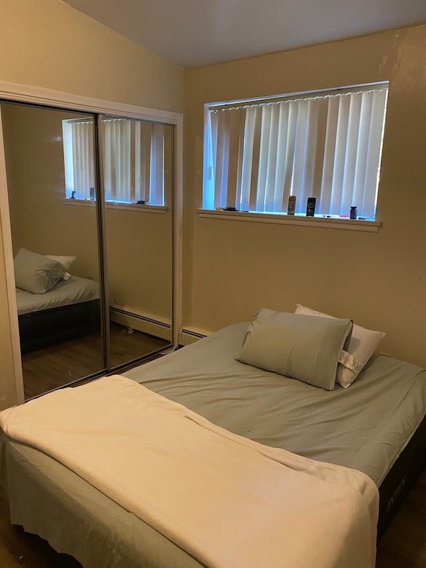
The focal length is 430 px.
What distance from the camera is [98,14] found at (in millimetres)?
2559

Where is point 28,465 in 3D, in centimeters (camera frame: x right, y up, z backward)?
(-68, -67, -159)

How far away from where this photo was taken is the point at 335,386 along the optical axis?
219cm

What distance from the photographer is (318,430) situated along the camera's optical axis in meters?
1.82

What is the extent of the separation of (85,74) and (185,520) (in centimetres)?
253

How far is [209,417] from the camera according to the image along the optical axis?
187 centimetres

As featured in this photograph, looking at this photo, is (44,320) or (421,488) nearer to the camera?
(421,488)

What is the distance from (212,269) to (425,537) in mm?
2218

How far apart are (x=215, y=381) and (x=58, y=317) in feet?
4.35

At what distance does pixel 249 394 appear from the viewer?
2084 millimetres

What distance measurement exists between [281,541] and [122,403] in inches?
36.7

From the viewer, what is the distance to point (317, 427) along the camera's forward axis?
6.05ft

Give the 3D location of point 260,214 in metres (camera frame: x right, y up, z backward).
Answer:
(0.34, 0.50, -3.08)

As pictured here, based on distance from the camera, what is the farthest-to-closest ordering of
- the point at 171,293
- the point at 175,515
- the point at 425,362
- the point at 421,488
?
1. the point at 171,293
2. the point at 425,362
3. the point at 421,488
4. the point at 175,515

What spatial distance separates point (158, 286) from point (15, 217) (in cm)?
134

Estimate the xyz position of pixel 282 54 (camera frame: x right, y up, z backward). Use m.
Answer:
(0.45, 1.49, -2.79)

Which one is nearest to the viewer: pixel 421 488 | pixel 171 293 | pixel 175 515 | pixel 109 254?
pixel 175 515

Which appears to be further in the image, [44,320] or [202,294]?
[202,294]

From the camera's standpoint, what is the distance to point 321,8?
2.24 m

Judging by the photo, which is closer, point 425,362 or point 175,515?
point 175,515

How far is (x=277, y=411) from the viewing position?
6.42 feet

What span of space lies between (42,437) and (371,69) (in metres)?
2.53

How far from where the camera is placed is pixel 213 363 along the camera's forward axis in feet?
7.79
